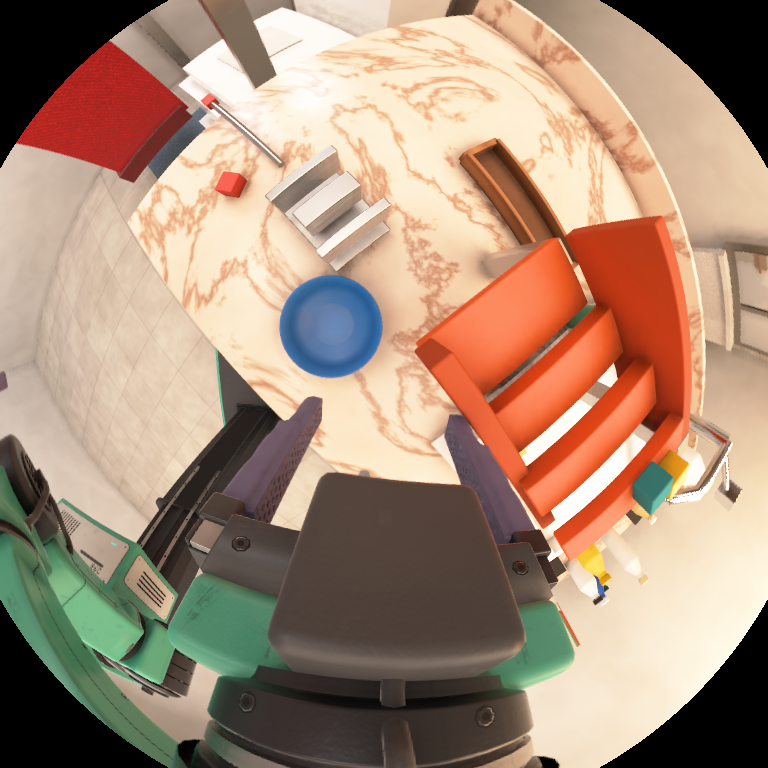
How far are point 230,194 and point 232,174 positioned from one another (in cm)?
3.0

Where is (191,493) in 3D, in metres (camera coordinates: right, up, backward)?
(-0.509, -0.290, -0.531)

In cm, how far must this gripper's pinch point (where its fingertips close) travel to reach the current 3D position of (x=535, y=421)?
12.4

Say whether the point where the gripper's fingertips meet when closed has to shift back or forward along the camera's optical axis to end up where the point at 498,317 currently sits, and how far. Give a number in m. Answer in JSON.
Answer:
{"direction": "forward", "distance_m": 0.023}

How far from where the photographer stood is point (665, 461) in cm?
12.8

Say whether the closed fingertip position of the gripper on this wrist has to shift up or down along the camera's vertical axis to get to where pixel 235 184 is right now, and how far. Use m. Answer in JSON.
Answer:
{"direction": "up", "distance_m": 0.286}

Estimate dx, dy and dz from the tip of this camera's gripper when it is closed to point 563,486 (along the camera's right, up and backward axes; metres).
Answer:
(0.145, -0.062, -0.003)

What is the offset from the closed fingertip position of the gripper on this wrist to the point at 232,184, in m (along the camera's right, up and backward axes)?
(-0.200, 0.284, -0.071)

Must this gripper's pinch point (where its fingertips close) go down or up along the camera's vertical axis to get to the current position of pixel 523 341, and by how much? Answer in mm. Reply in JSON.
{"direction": "up", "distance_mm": 57}

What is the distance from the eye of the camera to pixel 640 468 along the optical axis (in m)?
0.14

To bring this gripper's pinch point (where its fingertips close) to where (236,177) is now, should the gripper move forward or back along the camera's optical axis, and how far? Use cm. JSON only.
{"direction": "forward", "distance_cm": 6.8}

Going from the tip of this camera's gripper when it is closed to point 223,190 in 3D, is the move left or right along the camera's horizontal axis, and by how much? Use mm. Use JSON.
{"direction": "left", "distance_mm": 214}

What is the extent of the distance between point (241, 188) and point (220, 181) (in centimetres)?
3.4

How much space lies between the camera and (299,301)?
308 millimetres

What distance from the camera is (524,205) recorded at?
29.2 cm

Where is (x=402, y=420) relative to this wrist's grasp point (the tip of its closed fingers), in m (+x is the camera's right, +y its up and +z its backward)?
(0.027, -0.033, -0.230)

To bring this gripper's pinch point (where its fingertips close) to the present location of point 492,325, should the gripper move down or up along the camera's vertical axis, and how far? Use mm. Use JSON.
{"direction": "up", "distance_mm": 67}

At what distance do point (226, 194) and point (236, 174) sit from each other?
3.6cm

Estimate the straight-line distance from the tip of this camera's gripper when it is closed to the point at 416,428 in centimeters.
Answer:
24.6

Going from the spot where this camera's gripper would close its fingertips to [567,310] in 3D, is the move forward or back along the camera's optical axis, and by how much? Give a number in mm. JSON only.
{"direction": "forward", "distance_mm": 24}
